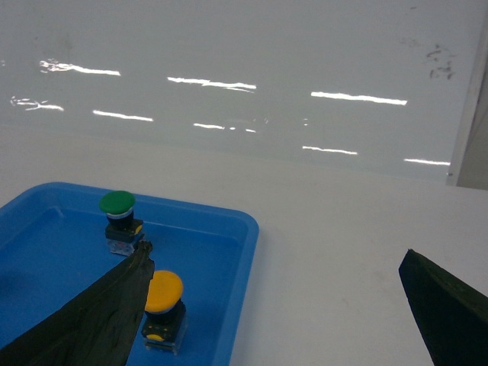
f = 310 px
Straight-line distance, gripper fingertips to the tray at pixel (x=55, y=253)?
37.1 cm.

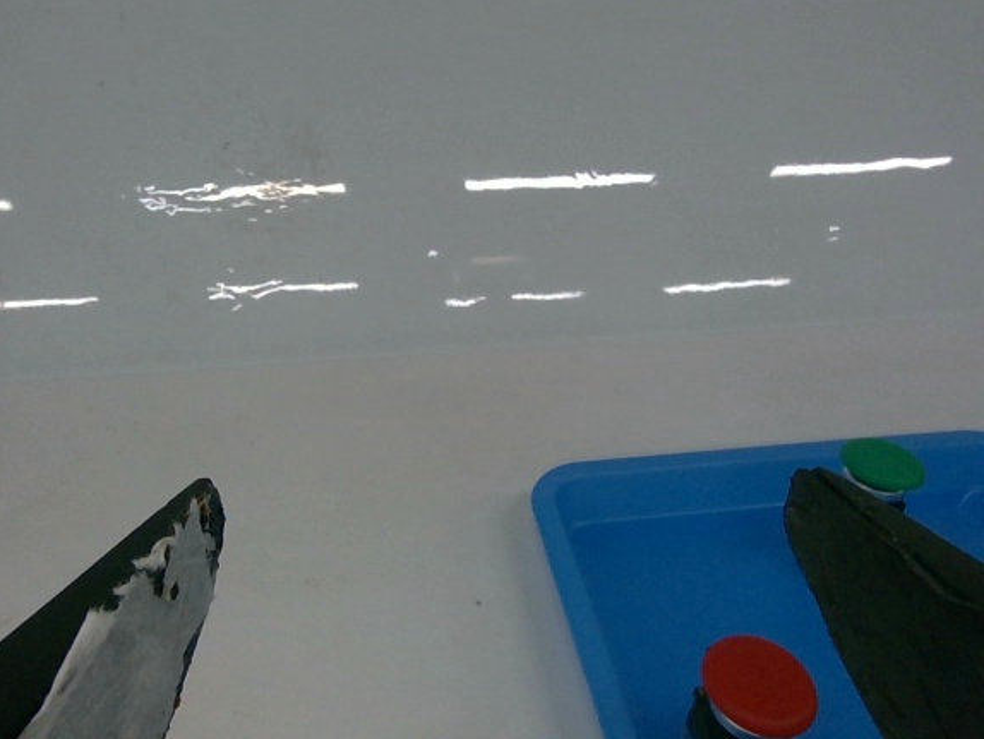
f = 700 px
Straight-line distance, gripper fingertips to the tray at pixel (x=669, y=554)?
33.3 cm.

